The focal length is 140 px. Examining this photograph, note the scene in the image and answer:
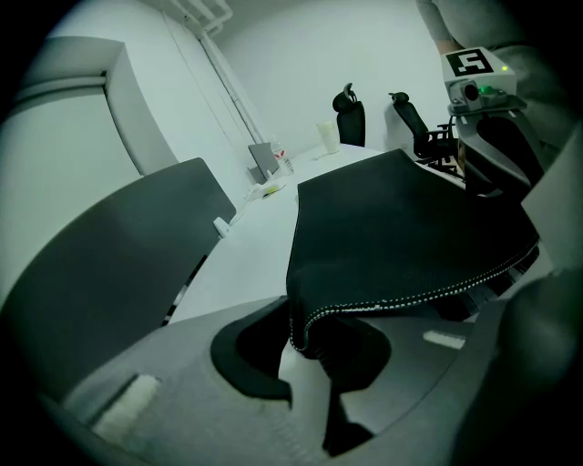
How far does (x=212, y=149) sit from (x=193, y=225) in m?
0.482

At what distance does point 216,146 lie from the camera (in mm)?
598

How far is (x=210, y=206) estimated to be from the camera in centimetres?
37.9

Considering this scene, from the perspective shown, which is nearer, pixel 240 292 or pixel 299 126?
pixel 240 292

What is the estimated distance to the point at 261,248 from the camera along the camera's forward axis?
0.259 m

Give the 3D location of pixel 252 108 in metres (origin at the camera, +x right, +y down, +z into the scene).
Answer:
(-0.465, -1.419, 1.261)

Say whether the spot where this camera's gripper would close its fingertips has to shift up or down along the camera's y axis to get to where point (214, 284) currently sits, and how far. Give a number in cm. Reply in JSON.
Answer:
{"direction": "down", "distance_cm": 4.9}

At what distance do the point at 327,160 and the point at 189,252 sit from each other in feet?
2.251

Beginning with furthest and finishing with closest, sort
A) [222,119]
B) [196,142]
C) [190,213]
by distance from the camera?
[222,119], [196,142], [190,213]

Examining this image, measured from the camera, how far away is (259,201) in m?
0.535

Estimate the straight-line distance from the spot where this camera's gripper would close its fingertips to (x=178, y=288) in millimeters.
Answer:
278

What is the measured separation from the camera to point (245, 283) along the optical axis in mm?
201

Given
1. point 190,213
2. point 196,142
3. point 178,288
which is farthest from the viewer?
point 196,142

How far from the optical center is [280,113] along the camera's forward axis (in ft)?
4.451

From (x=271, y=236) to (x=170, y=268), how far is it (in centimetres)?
22.5

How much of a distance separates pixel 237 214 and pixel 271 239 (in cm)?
29.9

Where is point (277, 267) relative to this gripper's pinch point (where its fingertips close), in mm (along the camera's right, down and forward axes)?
(-31, 2, 92)

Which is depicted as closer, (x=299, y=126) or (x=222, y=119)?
(x=222, y=119)

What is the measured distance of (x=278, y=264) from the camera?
206 millimetres

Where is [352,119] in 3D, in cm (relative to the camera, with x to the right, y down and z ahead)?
(42.4, -79.3, 78.2)

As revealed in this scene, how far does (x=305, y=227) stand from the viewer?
246 mm

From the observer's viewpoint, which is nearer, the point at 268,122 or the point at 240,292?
the point at 240,292

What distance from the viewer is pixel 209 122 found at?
1.910 feet

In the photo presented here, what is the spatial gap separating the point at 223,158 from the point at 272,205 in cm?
47.1

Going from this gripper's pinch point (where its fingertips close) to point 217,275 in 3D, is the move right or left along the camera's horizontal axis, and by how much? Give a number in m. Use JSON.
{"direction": "left", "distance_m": 0.160}

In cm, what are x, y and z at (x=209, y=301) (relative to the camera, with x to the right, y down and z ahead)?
(-14.0, 12.2, 19.7)

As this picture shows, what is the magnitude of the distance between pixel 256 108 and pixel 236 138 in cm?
94.8
